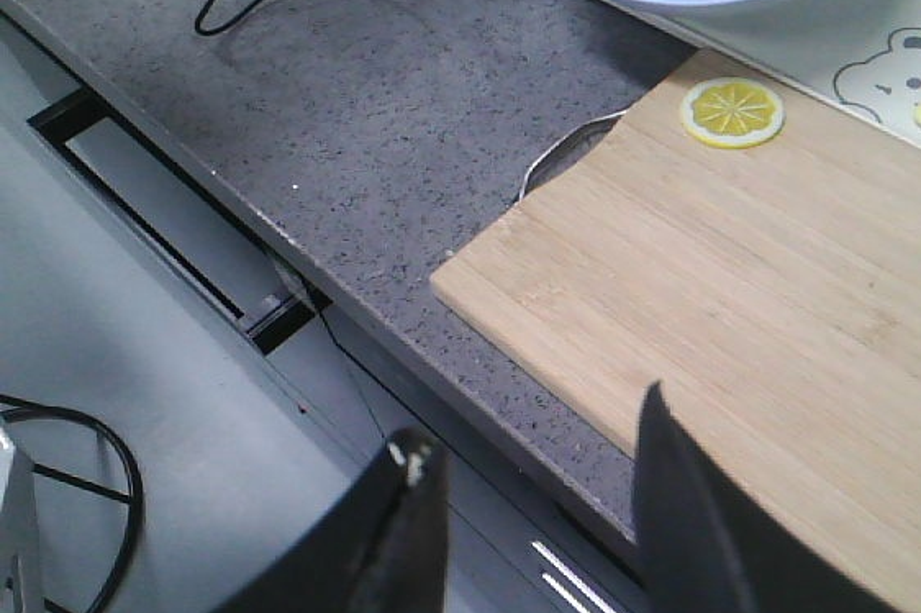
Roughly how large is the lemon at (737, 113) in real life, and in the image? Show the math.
Physical size ≈ 5.8 cm
Opposite edges: (680, 113), (784, 113)
Apparent size = 784 − 680 = 104 px
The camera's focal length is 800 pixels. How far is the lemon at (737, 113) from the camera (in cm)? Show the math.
Distance from the camera = focal length × physical size / apparent size = 800 × 5.8 / 104 = 44.6 cm
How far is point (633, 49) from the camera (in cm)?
53.7
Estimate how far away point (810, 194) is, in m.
0.429
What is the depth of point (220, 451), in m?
1.276
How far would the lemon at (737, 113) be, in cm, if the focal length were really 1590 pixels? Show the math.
Distance from the camera = focal length × physical size / apparent size = 1590 × 5.8 / 104 = 88.7 cm
